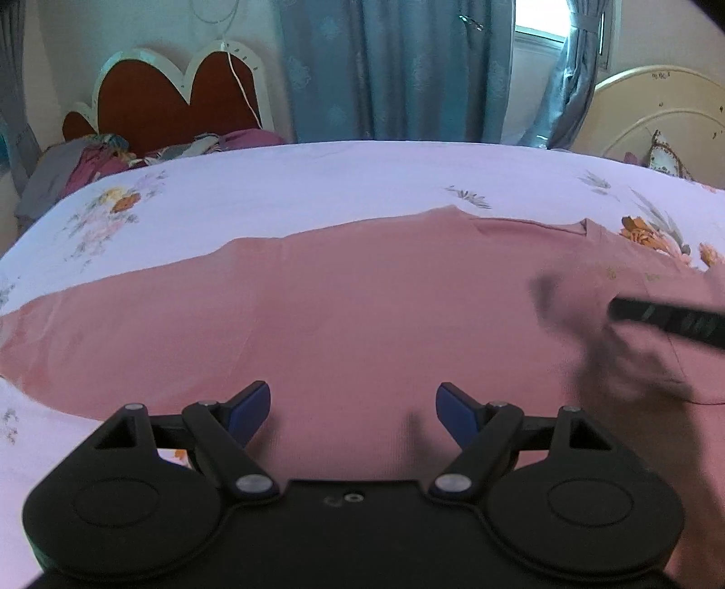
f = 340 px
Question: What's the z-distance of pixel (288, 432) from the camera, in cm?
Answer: 19.3 centimeters.

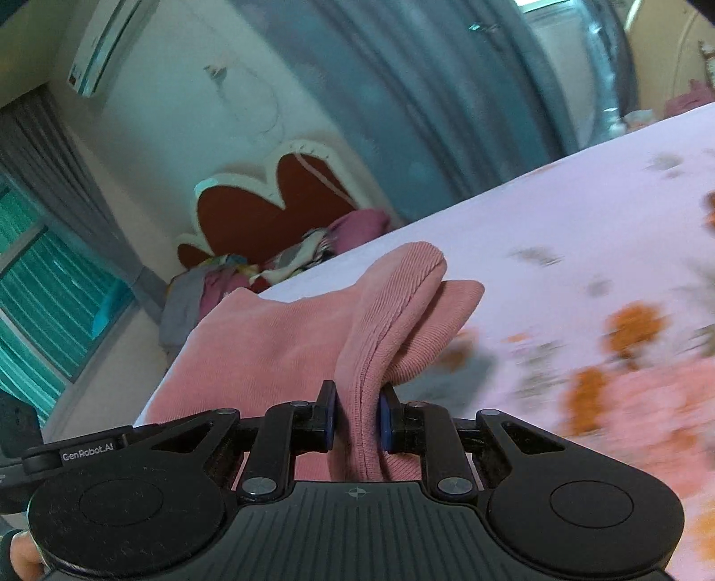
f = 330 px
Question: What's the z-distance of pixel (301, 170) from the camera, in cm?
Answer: 141.1 centimeters.

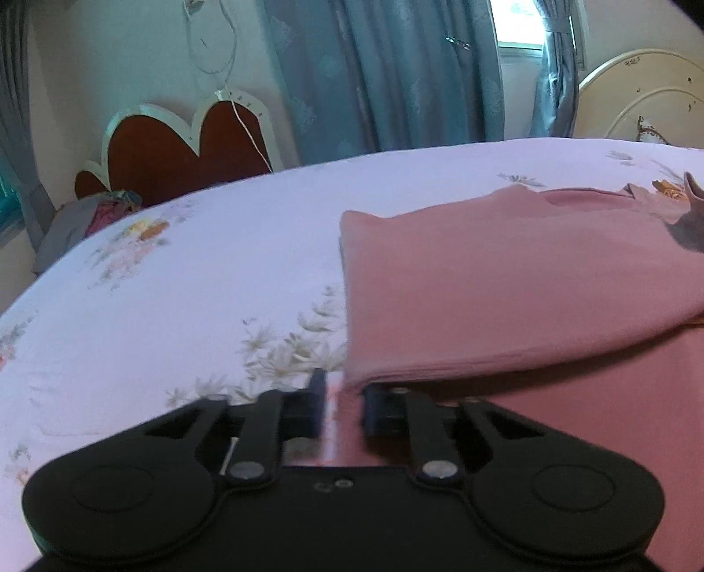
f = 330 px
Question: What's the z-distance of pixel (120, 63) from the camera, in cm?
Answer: 106.0 centimeters.

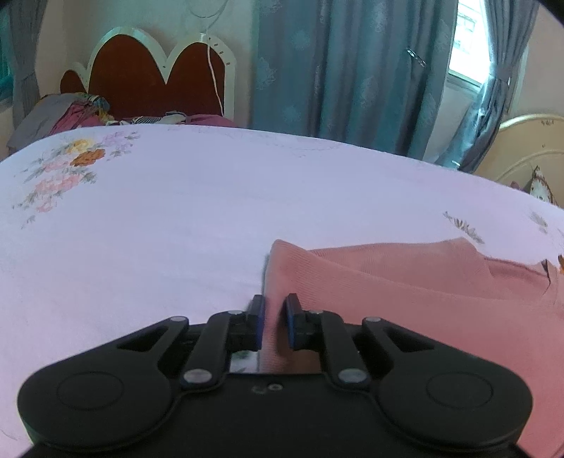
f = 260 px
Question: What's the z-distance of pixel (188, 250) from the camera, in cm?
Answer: 18.9 centimeters.

